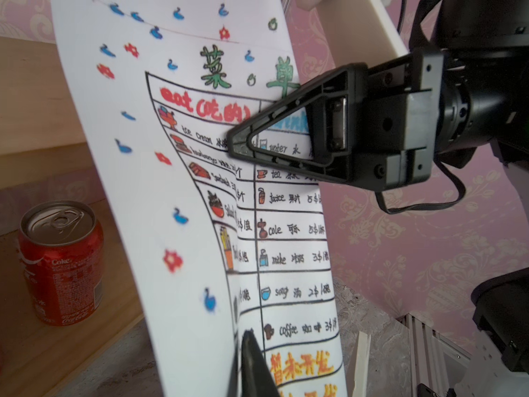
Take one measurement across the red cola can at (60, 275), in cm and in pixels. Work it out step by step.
Physical size ≈ 11.9 cm
Opposite edges: (60, 200), (60, 325)
Size in pixels = 325 - 200 = 125 px
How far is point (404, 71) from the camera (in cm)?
12.4
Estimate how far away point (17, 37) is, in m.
0.270
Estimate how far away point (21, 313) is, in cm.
24.5
